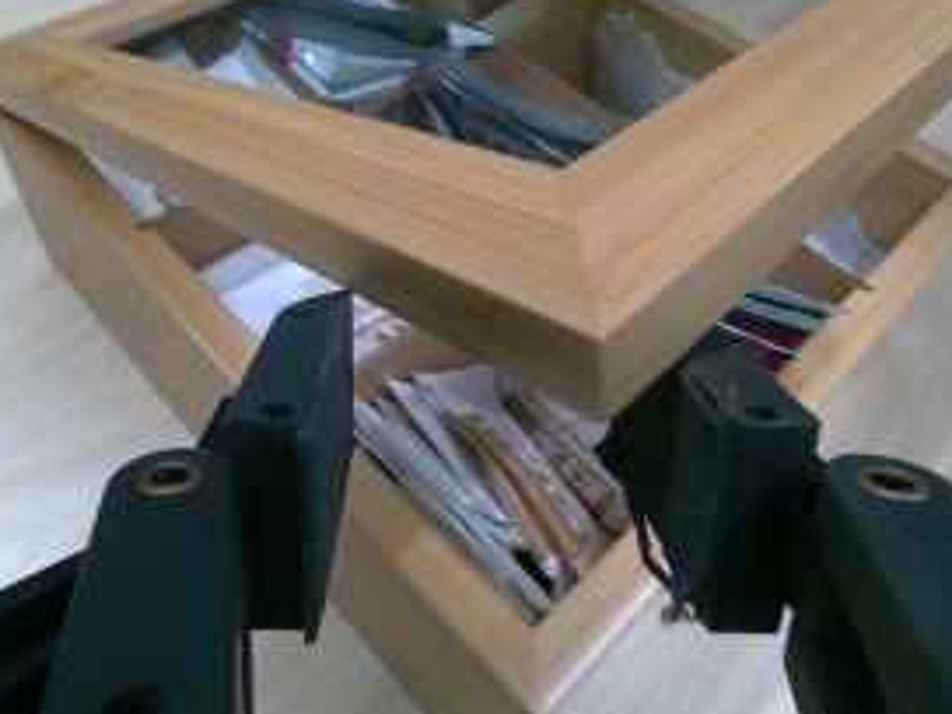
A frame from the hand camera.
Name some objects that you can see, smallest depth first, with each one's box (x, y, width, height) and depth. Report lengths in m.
tea bag packet: [416, 364, 193, 214]; 0.196 m
tea bag packet: [735, 294, 91, 38]; 0.197 m
tea bag packet: [500, 378, 130, 158]; 0.199 m
tea bag packet: [749, 284, 98, 34]; 0.200 m
tea bag packet: [200, 242, 136, 98]; 0.216 m
tea bag packet: [424, 60, 202, 104]; 0.229 m
tea bag packet: [238, 4, 196, 101]; 0.248 m
tea bag packet: [805, 203, 81, 73]; 0.255 m
tea bag packet: [595, 10, 98, 109]; 0.281 m

